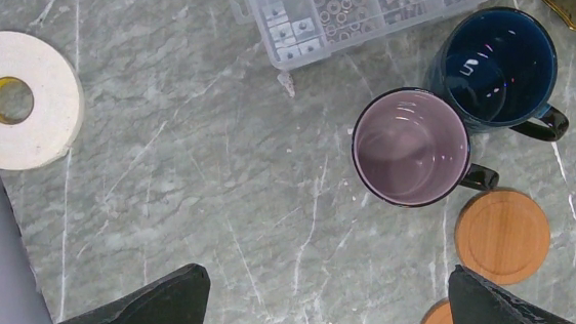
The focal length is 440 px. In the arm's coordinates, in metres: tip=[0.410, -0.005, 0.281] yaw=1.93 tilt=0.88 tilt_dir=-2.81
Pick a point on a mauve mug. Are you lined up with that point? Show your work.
Mauve mug: at (412, 145)
Where the gripper would land, going straight down: (326, 236)
Error right in the picture ≈ 0.078 m
Error up in the picture ≈ 0.086 m
Picture right, in the arm's axes = (cos(yaw), sin(yaw)) = (cos(1.93), sin(1.93)) = (-0.352, 0.936)
Picture up, in the arm's axes = (-sin(yaw), cos(yaw)) = (-0.936, -0.352)
Move = error right × picture right + error up × picture up = 0.078 × (-0.352, 0.936) + 0.086 × (-0.936, -0.352) = (-0.108, 0.043) m
Target = tip + move = (0.410, -0.005) + (-0.108, 0.043) = (0.302, 0.038) m
Distance to move = √((-0.108)² + 0.043²) = 0.116 m
Lined up (within 0.02 m)? 0.116 ≥ 0.02, so no
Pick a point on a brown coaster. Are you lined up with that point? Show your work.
Brown coaster: at (502, 226)
Where the gripper would land, going straight down: (326, 236)
Error right in the picture ≈ 0.166 m
Error up in the picture ≈ 0.012 m
Picture right, in the arm's axes = (cos(yaw), sin(yaw)) = (cos(1.93), sin(1.93)) = (-0.352, 0.936)
Picture up, in the arm's axes = (-sin(yaw), cos(yaw)) = (-0.936, -0.352)
Move = error right × picture right + error up × picture up = 0.166 × (-0.352, 0.936) + 0.012 × (-0.936, -0.352) = (-0.070, 0.151) m
Target = tip + move = (0.410, -0.005) + (-0.070, 0.151) = (0.340, 0.146) m
Distance to move = √((-0.070)² + 0.151²) = 0.166 m
Lined up (within 0.02 m)? 0.166 ≥ 0.02, so no
